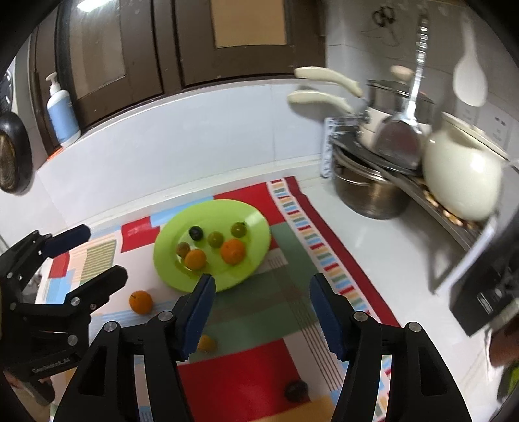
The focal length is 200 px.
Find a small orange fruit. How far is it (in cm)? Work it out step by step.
Location: (195, 260)
Edge pixels: (188, 252), (202, 267)
Apparent span = √((202 - 188)² + (267 - 252)²) = 21 px
Real span ≈ 3.2 cm
Distance = focal length × real span / apparent span = 200 × 3.2 / 21 = 30.5 cm
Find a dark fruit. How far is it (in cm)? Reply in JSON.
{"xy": [195, 232], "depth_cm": 34.8}
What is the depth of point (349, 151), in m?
0.349
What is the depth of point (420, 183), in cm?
25.1
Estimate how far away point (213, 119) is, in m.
0.344
